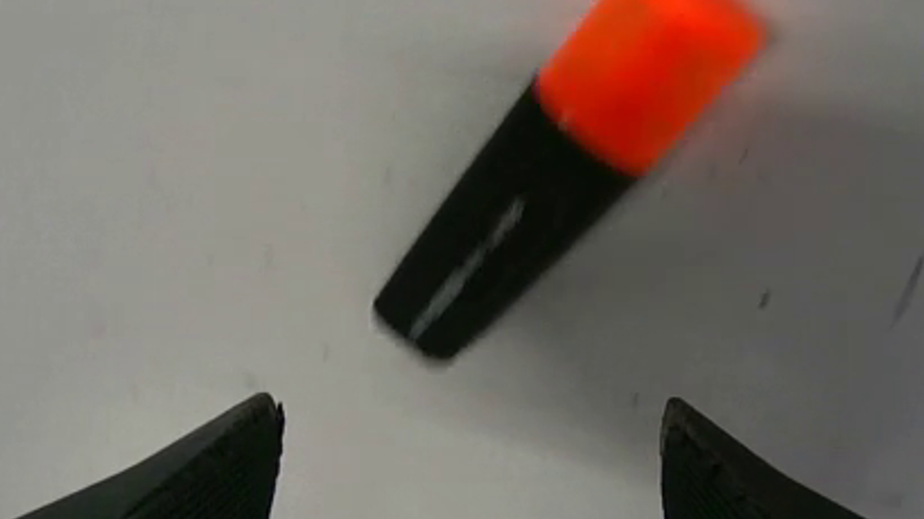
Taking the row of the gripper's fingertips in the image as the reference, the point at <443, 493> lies below it.
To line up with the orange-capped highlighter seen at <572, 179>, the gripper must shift right.
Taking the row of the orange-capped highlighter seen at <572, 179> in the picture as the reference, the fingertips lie below it.
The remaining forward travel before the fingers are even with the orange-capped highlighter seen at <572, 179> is 45 millimetres.
